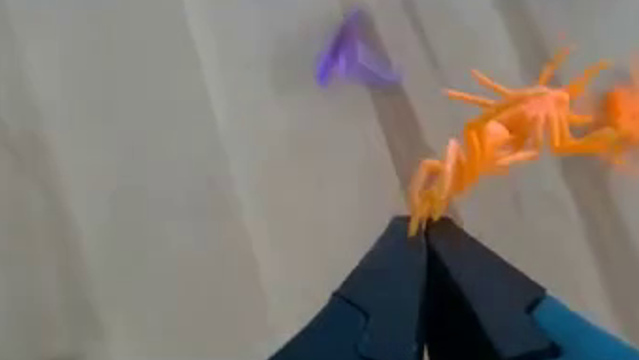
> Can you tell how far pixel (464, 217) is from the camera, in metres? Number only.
0.167
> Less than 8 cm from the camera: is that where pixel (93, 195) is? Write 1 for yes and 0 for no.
0
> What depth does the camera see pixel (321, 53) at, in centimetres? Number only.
17.5
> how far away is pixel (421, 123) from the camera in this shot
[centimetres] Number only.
17.1
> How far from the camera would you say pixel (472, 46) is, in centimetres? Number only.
17.1
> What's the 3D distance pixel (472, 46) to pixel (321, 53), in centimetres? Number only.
4.3
